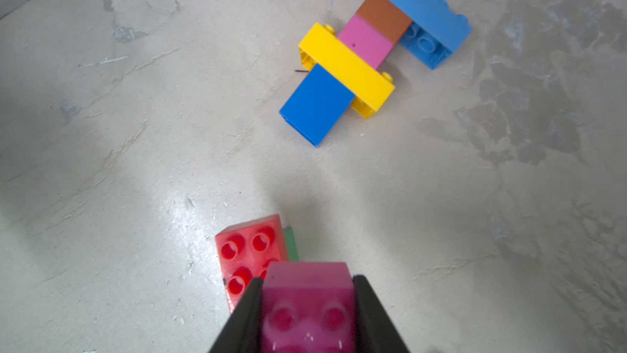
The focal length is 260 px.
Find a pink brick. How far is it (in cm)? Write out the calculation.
Pixel: (307, 289)
Edge pixels: (263, 320), (354, 320)
Apparent size = 354 - 263 = 91 px
True size ≈ 2.7 cm
Depth = focal length × true size / apparent size = 260 × 2.7 / 91 = 7.7 cm
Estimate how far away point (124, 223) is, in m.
0.193
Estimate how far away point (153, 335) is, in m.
0.187
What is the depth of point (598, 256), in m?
0.183
